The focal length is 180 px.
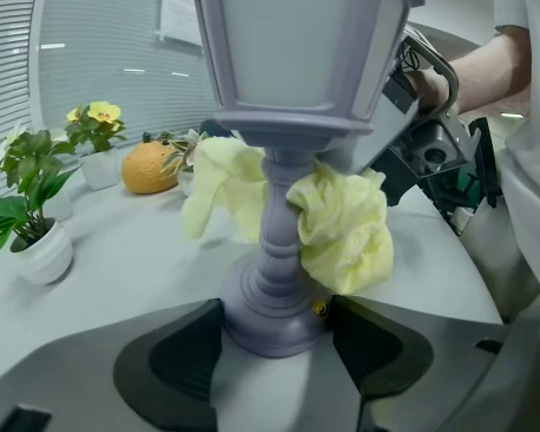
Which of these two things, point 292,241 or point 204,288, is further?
point 204,288

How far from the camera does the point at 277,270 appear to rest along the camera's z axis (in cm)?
7.8

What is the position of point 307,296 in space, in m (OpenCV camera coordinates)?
(0.020, 0.044, 0.091)

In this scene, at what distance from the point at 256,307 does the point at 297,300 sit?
0.086ft

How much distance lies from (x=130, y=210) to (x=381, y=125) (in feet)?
0.912

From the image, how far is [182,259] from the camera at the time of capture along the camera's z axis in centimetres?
14.3

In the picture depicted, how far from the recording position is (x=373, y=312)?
0.207 feet

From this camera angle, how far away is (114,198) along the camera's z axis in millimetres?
232

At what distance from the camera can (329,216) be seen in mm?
64

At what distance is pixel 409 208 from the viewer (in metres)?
0.236

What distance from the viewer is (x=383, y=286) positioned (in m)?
0.121

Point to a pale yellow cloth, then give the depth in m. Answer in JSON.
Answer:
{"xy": [343, 227], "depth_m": 0.069}

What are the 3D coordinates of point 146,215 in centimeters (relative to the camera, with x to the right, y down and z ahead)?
(-15.3, 0.0, 19.7)

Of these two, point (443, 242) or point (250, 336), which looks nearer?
point (250, 336)

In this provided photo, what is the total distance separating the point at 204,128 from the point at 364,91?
1.026 meters

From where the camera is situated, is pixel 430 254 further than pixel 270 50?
Yes

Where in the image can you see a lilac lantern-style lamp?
(296, 26)

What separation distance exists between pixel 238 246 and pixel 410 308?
0.153m

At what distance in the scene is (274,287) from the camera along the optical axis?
8.3cm
